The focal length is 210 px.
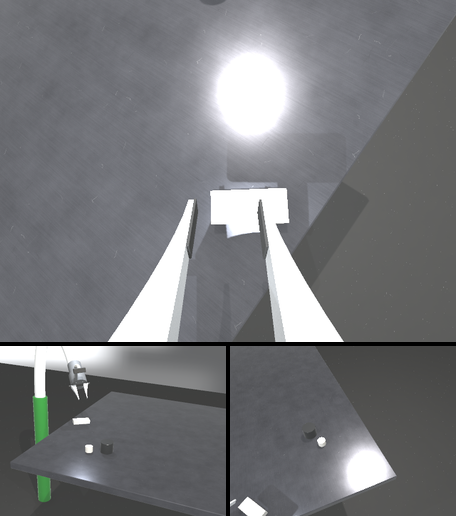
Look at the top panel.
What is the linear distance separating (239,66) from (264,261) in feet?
0.811

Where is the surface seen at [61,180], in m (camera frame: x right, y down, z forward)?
(-0.229, 0.012, 0.293)

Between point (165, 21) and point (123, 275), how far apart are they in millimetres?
352

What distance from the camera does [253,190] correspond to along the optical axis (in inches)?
9.25

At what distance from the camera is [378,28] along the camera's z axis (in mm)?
267

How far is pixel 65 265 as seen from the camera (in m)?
0.272

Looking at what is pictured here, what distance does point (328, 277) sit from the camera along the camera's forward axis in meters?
0.904

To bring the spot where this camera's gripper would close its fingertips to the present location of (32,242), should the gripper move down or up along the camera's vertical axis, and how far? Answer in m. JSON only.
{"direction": "down", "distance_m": 0.075}

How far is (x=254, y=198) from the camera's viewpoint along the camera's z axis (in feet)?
0.766

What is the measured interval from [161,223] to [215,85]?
0.192 meters

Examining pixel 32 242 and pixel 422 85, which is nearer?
pixel 32 242

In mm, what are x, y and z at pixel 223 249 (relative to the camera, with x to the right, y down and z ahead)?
(-5, 92, 249)

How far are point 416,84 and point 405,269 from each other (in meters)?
0.822

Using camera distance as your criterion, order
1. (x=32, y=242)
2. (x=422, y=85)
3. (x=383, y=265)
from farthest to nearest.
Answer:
(x=422, y=85) > (x=383, y=265) > (x=32, y=242)

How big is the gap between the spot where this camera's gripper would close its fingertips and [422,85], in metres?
1.302

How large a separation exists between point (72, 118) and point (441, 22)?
1.627ft

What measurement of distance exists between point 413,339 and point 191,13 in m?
1.283

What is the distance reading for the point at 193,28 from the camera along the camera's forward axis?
30.4 centimetres

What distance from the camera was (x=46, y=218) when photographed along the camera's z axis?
0.941ft

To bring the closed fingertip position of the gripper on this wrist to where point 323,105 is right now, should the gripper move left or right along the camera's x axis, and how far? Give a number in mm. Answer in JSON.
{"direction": "right", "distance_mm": 116}

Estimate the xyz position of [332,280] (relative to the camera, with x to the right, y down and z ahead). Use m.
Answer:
(0.443, 0.461, 0.900)

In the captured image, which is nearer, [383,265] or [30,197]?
[30,197]

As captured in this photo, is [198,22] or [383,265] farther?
[383,265]

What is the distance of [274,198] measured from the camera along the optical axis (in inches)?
9.07

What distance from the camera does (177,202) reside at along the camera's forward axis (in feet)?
0.872

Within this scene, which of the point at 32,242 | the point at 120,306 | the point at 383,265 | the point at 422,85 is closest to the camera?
the point at 120,306

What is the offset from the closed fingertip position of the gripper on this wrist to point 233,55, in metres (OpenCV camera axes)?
(0.007, -0.177, 0.161)
